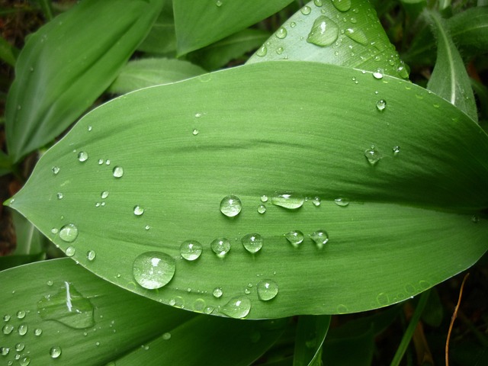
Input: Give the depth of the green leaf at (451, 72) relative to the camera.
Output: 18.0 centimeters
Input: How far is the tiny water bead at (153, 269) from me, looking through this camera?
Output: 13.4 centimeters
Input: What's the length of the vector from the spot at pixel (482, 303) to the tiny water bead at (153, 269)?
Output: 15.3 centimeters
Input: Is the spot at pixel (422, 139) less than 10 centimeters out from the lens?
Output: nope
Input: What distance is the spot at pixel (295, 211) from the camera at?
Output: 13.6 centimeters
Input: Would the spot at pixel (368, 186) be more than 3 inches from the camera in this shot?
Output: yep
